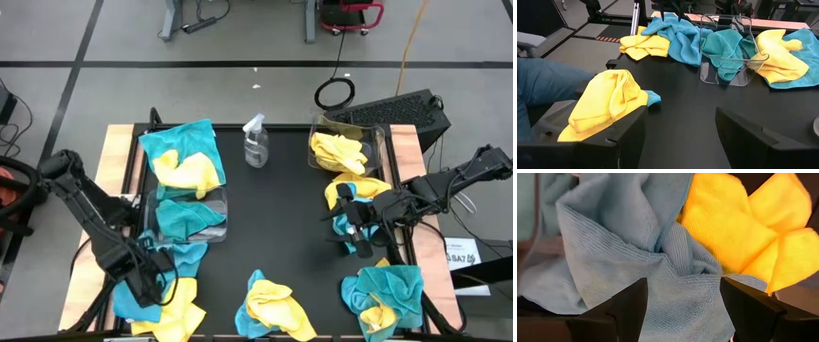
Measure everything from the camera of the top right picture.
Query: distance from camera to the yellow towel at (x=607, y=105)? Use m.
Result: That's 0.32 meters.
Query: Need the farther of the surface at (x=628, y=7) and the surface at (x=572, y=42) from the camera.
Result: I'd go with the surface at (x=628, y=7).
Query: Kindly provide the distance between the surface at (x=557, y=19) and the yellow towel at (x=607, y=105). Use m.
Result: They're about 2.85 meters apart.
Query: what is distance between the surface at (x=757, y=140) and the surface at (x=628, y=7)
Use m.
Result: ~3.35 meters
